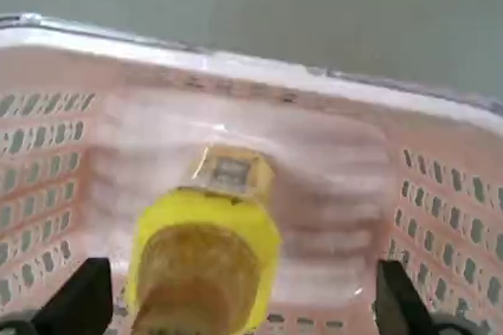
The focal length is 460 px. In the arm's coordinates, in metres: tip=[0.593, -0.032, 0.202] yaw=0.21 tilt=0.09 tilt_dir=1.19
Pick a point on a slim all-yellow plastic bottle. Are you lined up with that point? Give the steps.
Slim all-yellow plastic bottle: pixel (200, 275)
Going straight down, the gripper lands at: (247, 247)
Error right in the picture ≈ -0.016 m
Error up in the picture ≈ -0.003 m
Picture right, in the arm's axes = (cos(yaw), sin(yaw)) = (cos(0.21), sin(0.21)) = (0.978, 0.208)
Picture up, in the arm's axes = (-sin(yaw), cos(yaw)) = (-0.208, 0.978)
Move = error right * picture right + error up * picture up = -0.016 * (0.978, 0.208) + (-0.003) * (-0.208, 0.978) = (-0.015, -0.006) m
New position = tip + move = (0.593, -0.032) + (-0.015, -0.006) = (0.578, -0.038) m
Length of the move = sqrt((-0.015)^2 + (-0.006)^2) = 0.016 m
Lined up (within 0.02 m)? 0.016 < 0.02, so yes
